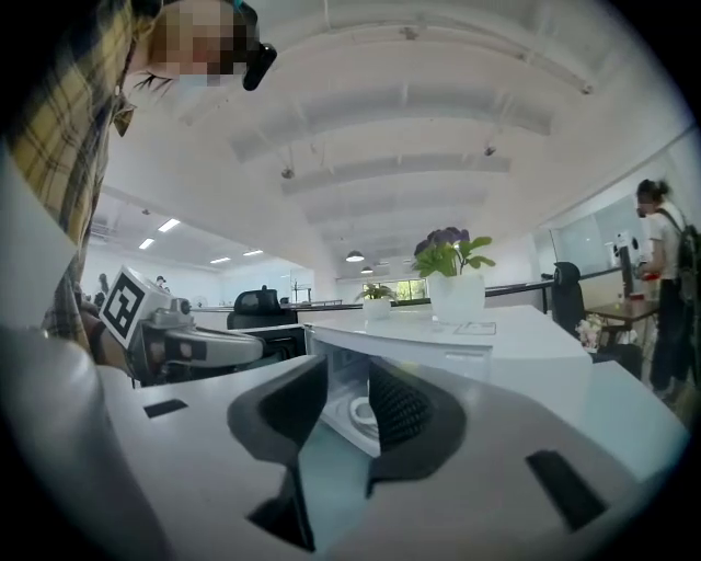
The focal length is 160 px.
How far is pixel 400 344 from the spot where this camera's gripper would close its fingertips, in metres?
0.112

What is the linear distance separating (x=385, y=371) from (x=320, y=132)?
316.9 cm

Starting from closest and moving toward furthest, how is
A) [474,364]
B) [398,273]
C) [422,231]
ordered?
[474,364] < [422,231] < [398,273]

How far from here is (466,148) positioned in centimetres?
231.5

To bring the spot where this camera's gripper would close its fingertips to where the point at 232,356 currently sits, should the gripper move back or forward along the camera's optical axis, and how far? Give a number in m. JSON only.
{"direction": "forward", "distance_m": 0.030}

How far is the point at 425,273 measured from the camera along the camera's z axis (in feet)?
0.837

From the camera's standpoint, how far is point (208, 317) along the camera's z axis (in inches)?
42.02

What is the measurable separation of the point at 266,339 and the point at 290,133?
3.124m

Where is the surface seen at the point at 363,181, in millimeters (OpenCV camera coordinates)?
(257, -2176, 3474)

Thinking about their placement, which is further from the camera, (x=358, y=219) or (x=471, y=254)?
(x=358, y=219)

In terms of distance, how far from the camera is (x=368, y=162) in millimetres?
2994

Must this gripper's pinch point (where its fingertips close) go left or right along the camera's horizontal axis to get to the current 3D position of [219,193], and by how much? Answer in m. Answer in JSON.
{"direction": "left", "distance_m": 2.179}

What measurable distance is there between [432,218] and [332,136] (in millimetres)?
3680

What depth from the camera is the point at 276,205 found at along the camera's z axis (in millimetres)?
3604

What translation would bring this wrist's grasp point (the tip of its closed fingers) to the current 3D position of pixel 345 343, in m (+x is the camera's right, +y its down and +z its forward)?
(-0.004, 0.061, 0.162)

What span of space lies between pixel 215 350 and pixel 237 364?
1.13 inches

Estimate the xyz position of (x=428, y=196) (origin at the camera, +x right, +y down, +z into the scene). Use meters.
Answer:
(1.987, -2.059, 3.804)

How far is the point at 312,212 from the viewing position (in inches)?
175.96

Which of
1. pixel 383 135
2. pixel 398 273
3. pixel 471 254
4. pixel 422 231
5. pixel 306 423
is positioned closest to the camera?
pixel 306 423

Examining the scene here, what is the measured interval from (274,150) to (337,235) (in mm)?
3419

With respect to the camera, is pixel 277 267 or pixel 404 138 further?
pixel 277 267

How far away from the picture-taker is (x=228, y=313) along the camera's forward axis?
1.041 m

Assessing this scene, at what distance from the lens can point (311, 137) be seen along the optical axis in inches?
87.07

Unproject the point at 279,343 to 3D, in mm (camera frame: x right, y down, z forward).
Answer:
(-151, 141, 317)

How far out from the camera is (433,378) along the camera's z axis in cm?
6.9

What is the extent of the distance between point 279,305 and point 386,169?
346.4 cm

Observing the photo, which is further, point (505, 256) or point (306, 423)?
point (505, 256)
